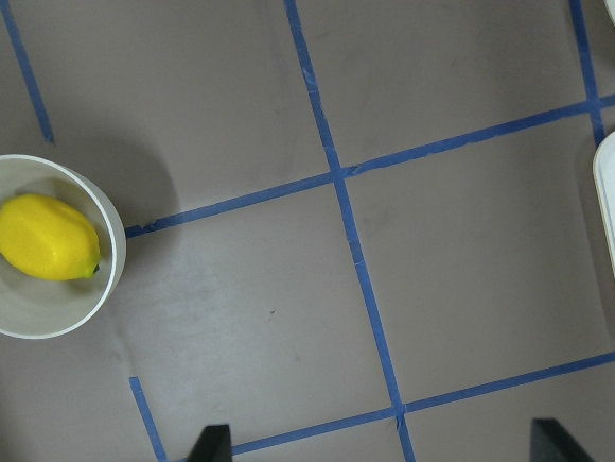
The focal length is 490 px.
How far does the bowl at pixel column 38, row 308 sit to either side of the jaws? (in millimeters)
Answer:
287 mm left.
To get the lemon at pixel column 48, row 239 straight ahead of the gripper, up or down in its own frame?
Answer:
The gripper should go up.
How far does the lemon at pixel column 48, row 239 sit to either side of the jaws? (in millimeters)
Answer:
256 mm left.
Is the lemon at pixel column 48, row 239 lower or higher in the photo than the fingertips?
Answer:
In the photo, the lemon at pixel column 48, row 239 appears higher than the fingertips.
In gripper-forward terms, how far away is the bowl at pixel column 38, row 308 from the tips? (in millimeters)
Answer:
The bowl at pixel column 38, row 308 is 284 mm ahead.
